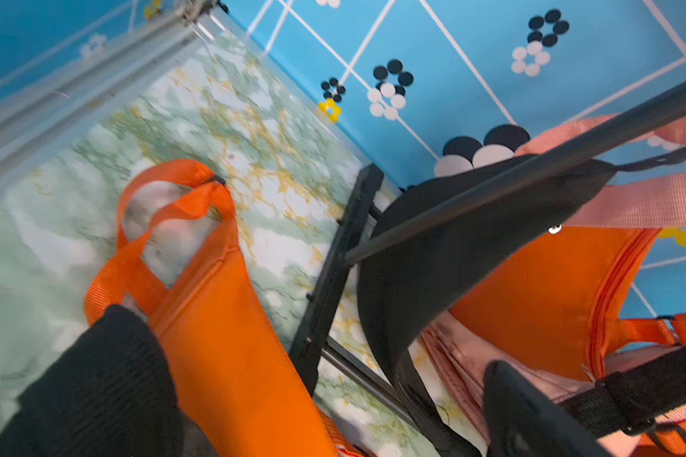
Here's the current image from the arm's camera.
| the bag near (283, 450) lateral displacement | 0.018 m left |
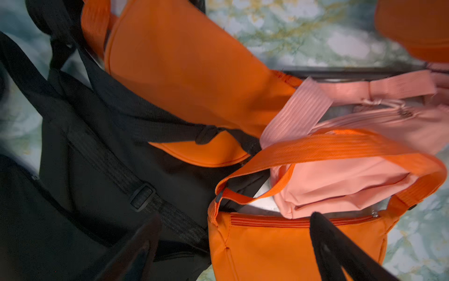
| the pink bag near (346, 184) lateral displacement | 0.192 m right |
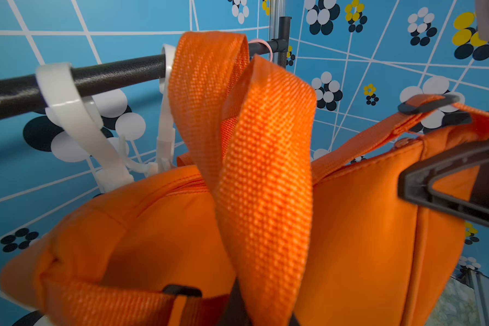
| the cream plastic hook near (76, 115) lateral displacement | 0.103 m left |
